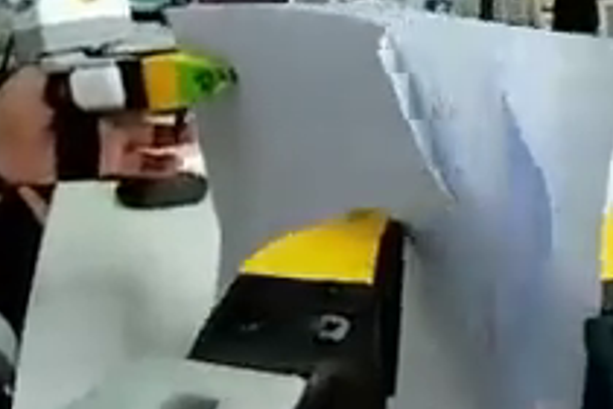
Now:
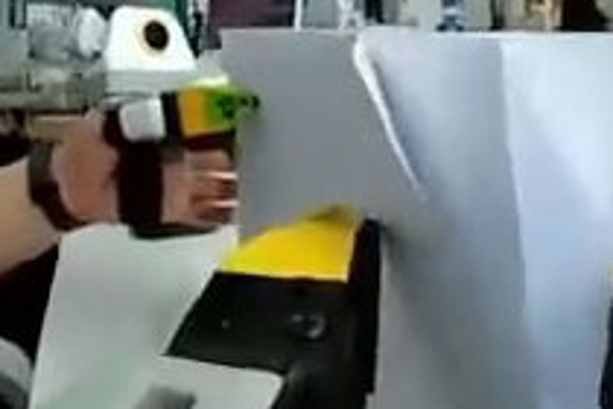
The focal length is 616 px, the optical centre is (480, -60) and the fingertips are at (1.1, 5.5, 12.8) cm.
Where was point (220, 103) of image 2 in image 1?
[197, 78]
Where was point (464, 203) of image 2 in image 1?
[484, 204]
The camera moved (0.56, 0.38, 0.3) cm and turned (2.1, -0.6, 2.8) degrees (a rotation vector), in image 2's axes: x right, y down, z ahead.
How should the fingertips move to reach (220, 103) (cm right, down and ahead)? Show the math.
Same point in image 1: (197, 78)
Lens distortion: too large to triangulate
Estimated depth: about 28.9 cm
Right of the camera: about -13.4 cm
Down from the camera: about 8.4 cm
Offset = (right, down, depth) - fingertips = (-13.4, 8.4, 28.9) - (1.1, 5.5, 12.8) = (-14.5, 2.9, 16.1) cm
Between the fingers? no
